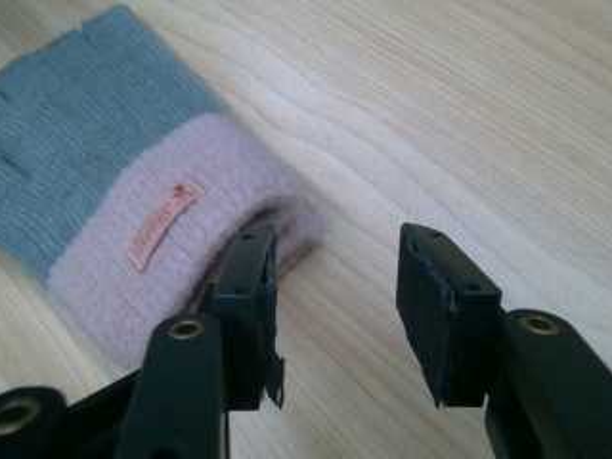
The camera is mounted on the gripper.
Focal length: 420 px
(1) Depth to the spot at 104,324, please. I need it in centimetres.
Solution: The spot at 104,324 sits about 12.8 cm away.
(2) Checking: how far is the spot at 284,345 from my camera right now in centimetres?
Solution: The spot at 284,345 sits about 15.2 cm away.
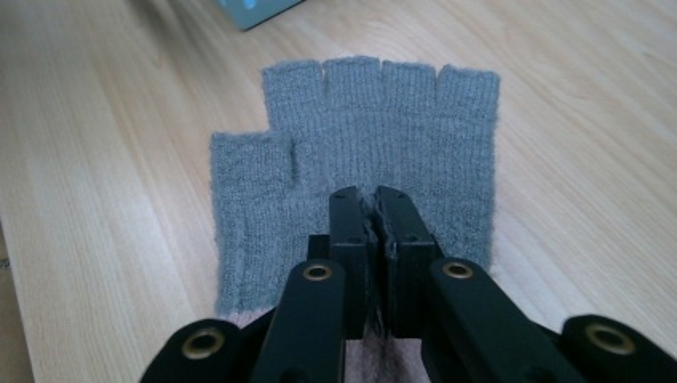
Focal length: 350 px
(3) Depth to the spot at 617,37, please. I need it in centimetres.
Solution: The spot at 617,37 sits about 24.6 cm away.
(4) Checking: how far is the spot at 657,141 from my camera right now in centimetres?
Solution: The spot at 657,141 sits about 21.2 cm away.
